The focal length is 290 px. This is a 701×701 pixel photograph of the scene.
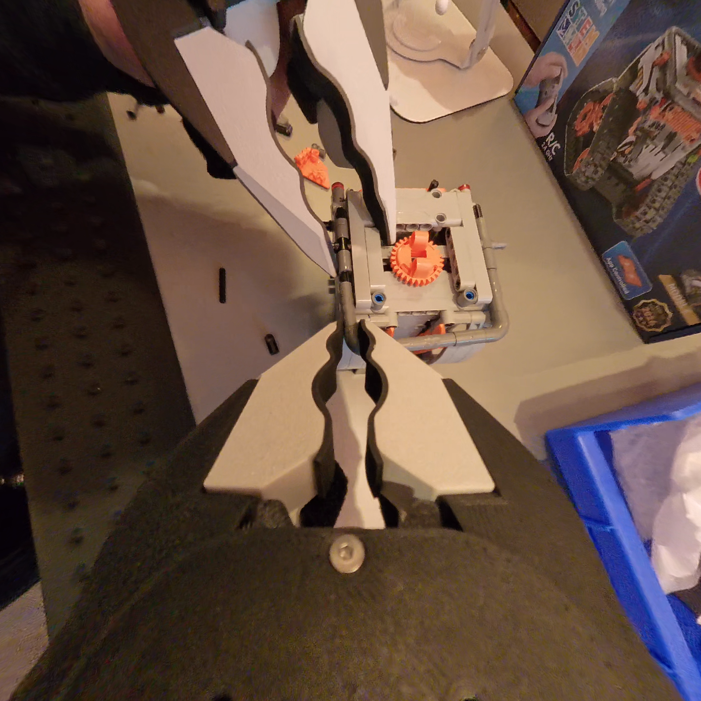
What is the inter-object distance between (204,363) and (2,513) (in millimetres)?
145

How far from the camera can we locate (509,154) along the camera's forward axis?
1.079ft

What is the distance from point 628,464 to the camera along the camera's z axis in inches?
8.89

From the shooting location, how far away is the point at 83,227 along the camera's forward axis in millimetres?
230

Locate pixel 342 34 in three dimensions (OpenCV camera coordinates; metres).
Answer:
(-0.003, -0.126, 0.117)

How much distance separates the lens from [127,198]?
0.250 metres

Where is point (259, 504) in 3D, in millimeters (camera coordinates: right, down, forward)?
(-19, 32, 61)

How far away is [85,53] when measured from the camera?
0.147m

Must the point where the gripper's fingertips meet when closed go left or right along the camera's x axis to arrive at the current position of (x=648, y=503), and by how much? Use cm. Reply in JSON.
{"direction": "right", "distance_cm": 23.4}

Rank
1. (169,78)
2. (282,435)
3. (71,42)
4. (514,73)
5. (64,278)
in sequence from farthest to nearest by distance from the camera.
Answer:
(514,73), (64,278), (71,42), (169,78), (282,435)

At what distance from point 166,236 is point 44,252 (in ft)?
0.269

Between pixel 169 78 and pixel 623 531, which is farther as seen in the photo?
pixel 623 531

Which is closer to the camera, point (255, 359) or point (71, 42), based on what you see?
point (71, 42)

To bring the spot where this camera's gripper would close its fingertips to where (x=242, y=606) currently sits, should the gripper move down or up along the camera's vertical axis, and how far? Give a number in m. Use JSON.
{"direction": "down", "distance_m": 0.053}

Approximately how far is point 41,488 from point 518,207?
0.457 m

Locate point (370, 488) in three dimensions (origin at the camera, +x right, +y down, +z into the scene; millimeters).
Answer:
(14, 100, 214)

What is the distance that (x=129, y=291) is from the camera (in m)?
0.223

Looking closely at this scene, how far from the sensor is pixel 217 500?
61 mm

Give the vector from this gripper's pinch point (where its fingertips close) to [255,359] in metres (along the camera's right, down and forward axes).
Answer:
(-0.077, 0.022, 0.086)

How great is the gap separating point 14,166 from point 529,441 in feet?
1.552

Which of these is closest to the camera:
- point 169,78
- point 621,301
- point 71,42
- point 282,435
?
point 282,435

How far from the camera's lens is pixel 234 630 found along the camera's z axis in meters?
0.041

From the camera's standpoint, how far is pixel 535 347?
0.271 meters

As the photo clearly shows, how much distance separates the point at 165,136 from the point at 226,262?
0.147m

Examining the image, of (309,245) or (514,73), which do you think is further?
(514,73)

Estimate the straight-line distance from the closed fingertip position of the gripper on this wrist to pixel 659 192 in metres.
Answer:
0.292

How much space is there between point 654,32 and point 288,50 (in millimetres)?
286
